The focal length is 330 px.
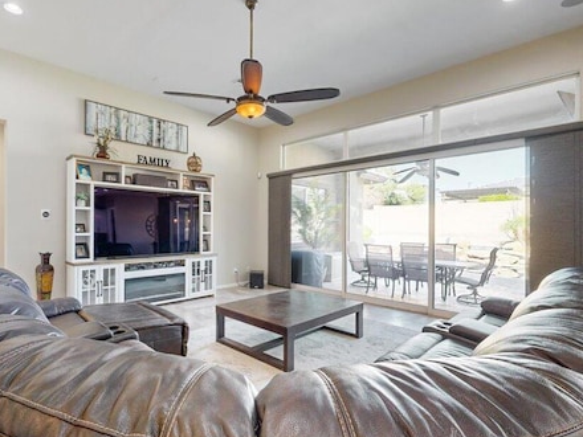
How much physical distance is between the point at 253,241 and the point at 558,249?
4647 millimetres

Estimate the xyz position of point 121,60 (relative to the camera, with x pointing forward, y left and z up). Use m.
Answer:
(4.02, 2.21, 2.04)

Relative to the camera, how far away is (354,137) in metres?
5.74

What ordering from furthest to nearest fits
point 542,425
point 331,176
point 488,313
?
1. point 331,176
2. point 488,313
3. point 542,425

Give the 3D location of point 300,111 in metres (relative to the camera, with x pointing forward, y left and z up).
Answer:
(6.16, -0.10, 1.94)

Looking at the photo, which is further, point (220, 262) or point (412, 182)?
point (220, 262)

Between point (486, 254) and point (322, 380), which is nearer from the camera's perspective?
point (322, 380)

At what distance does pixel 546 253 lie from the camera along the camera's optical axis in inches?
160

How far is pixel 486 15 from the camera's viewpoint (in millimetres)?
3673

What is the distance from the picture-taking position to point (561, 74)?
4120 mm

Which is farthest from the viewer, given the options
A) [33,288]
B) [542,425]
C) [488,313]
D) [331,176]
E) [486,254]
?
[331,176]

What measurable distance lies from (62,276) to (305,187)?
425cm

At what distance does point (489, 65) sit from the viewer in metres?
4.54

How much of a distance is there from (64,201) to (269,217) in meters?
3.67

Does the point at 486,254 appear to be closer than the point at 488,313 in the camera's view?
No

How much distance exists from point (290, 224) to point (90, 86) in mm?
3975

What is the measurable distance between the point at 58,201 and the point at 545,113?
20.0 ft

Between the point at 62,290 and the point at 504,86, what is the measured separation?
6.17m

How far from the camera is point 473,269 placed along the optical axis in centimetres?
470

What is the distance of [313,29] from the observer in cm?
368

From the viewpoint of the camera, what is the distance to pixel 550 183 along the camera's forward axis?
13.3 feet

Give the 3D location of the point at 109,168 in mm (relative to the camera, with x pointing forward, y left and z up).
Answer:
(4541, 2696, 733)

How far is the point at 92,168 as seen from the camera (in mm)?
4372
